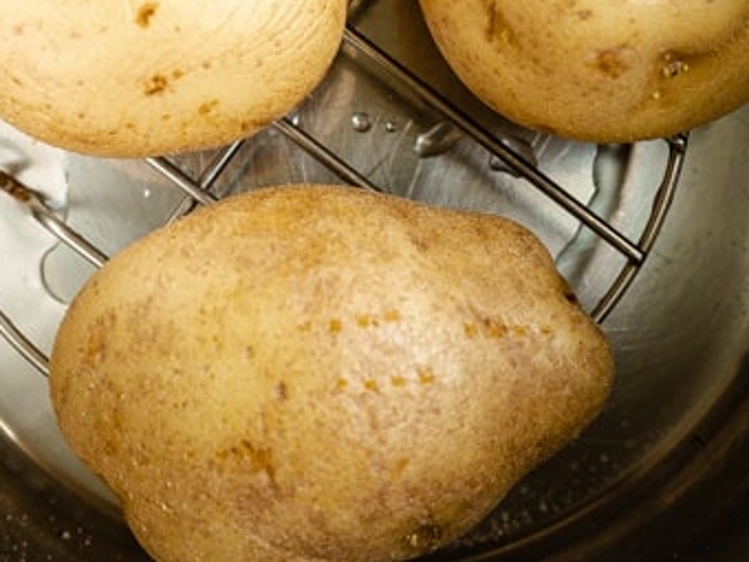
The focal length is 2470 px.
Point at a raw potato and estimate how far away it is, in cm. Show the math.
Position in the image: (320, 380)
Edge pixels: (60, 419), (606, 344)
Span in the image = √((606 - 60)² + (419 - 344)²) = 551 px
True span ≈ 10.4 cm
Distance = focal length × true span / span in the image = 2470 × 10.4 / 551 = 46.6 cm
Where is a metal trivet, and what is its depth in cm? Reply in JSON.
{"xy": [357, 49], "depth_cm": 53.9}
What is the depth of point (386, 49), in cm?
54.0
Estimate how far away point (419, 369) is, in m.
0.457
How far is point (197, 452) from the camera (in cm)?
46.0
